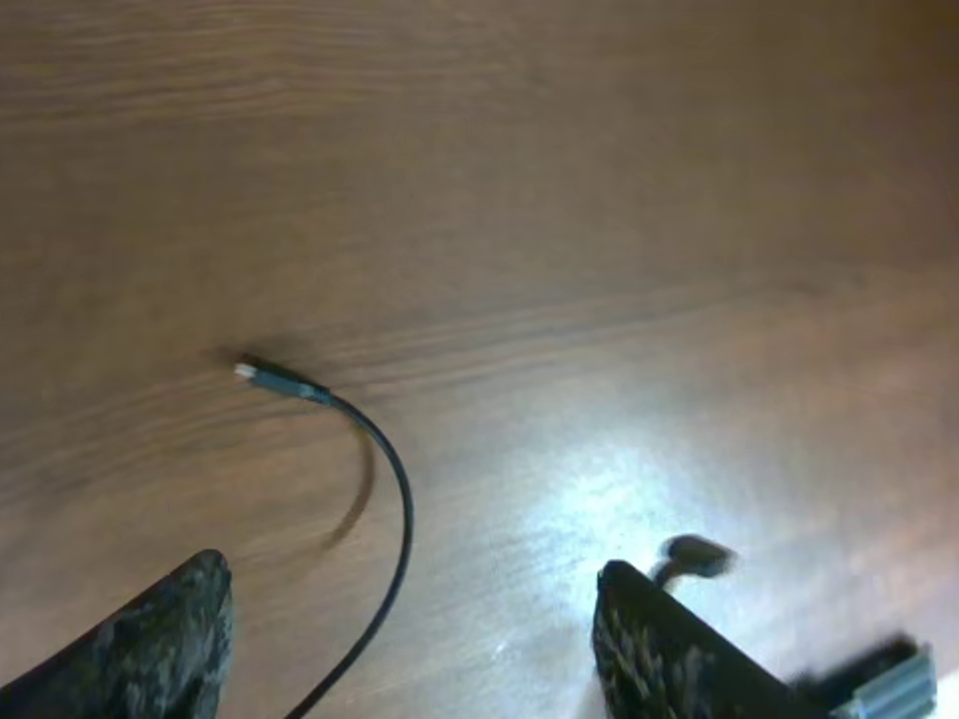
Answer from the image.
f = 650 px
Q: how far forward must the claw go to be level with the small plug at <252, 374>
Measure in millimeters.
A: Something like 236 millimeters.
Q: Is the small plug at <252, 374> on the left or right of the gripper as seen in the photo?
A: That's left.
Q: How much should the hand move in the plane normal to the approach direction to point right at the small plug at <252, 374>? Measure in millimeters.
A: The gripper should go 93 millimeters to the left and 87 millimeters down.
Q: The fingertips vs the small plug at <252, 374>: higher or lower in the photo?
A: The fingertips are lower in the photo.
